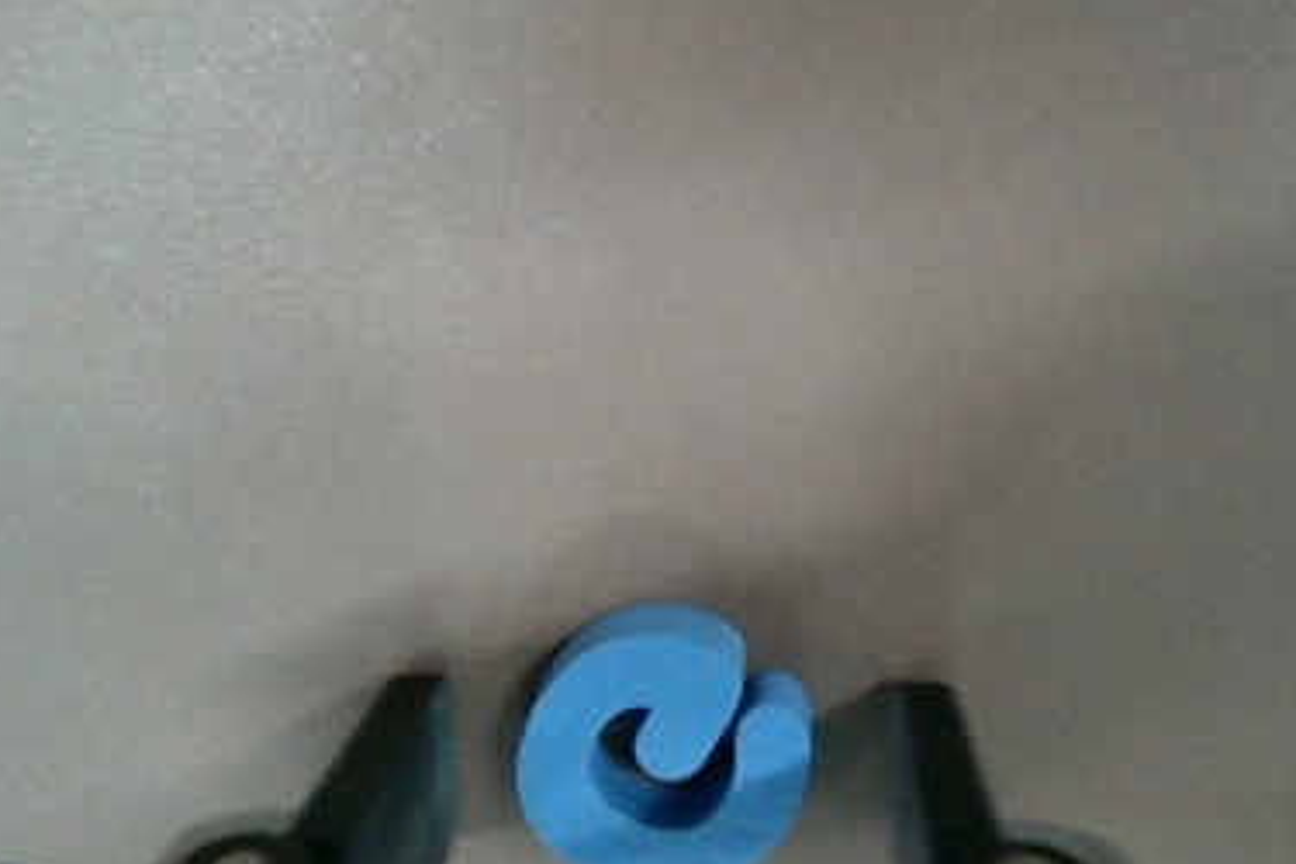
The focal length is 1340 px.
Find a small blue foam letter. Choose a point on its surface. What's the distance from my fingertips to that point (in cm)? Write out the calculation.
Where the fingertips would meet: at (673, 787), depth ≈ 16.4 cm
Small blue foam letter: at (665, 758), depth ≈ 14.7 cm
Ahead = object depth - fingertip depth = 14.7 - 16.4 = -1.7 cm
Right of the fingertips ≈ 0.0 cm
Down from the fingertips ≈ -1.0 cm
Total distance = √(ahead² + right² + down²) = √((-1.7)² + 0.0² + (-1.0)²) = 2.0 cm
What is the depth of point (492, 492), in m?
0.149
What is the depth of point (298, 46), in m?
0.140
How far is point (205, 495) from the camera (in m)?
0.149
